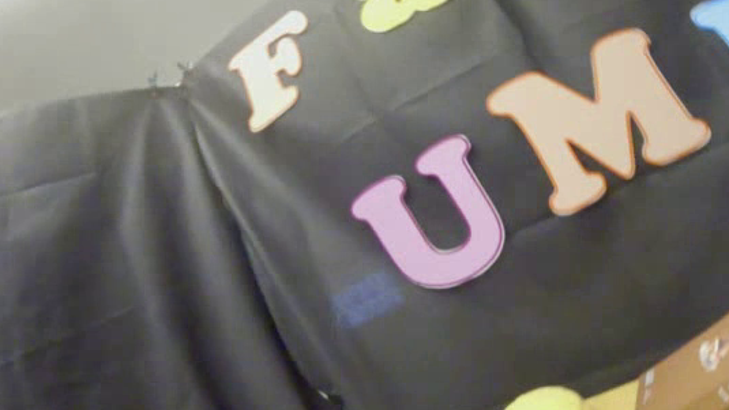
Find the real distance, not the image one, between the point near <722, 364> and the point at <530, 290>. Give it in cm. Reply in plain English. The segment joining the point near <722, 364> and the point at <530, 290> has a length of 46.2 centimeters.
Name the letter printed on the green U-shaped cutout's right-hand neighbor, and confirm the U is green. It's an M, but the U is purple, not green.
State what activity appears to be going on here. Possibly putting up a letter display; unclear
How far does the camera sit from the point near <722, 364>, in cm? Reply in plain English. The point near <722, 364> lies at roughly 39.1 centimeters from the camera.
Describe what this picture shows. Colorful cutout letters are attached to a wrinkled black sheet of fabric or plastic, with a pale surface behind it and a brown and yellow area at the lower right.
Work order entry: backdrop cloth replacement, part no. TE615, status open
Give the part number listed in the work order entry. TE615
